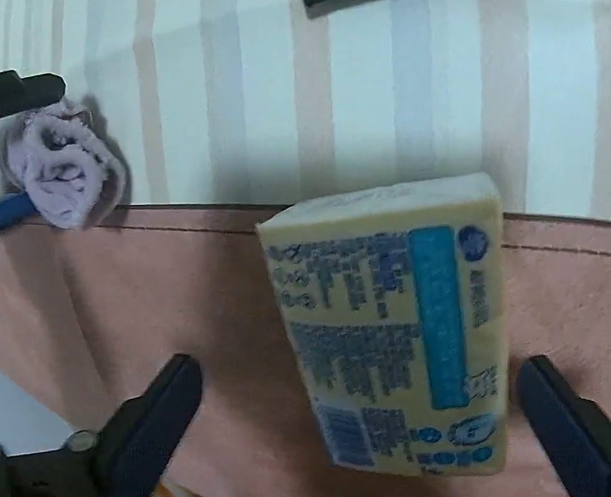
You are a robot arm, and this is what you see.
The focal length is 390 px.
As for the point at <489, 278> and the point at <97, 58>, the farther away is the point at <97, 58>.
The camera is separated from the point at <372, 478> by 18.4 cm.
The Euclidean distance from the point at <291, 29> to the point at <489, 278> measures 10.1 cm.
Looking through the camera, the point at <339, 14> is about 11.1 cm away.
